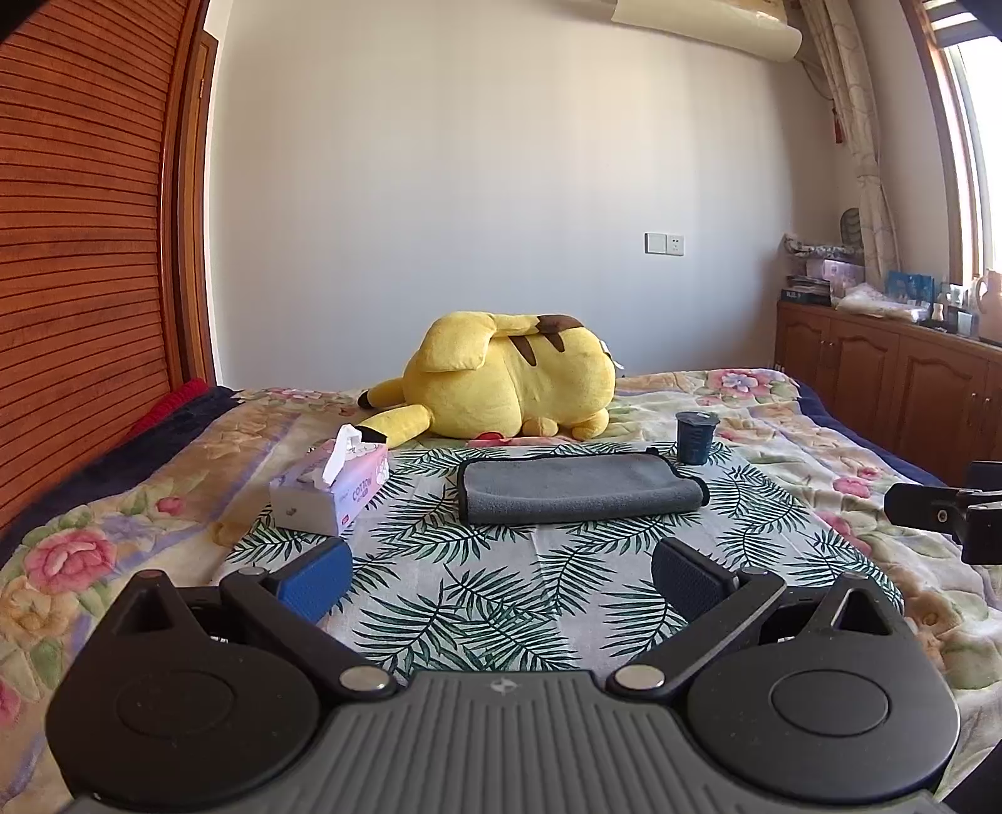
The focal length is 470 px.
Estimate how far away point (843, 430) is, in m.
0.84
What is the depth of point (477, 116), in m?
1.49
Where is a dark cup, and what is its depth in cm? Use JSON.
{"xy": [697, 427], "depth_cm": 62.6}
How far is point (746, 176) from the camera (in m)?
1.59
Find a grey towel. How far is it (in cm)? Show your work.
Pixel: (620, 484)
Endpoints: (459, 493), (703, 482)
Apparent span = sqrt((703 - 459)^2 + (493 - 482)^2) = 244 px
Actual span: about 28.2 cm
Distance from the camera = focal length * actual span / apparent span = 470 * 28.2 / 244 = 54.3 cm
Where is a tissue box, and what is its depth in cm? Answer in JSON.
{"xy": [300, 507], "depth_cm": 45.8}
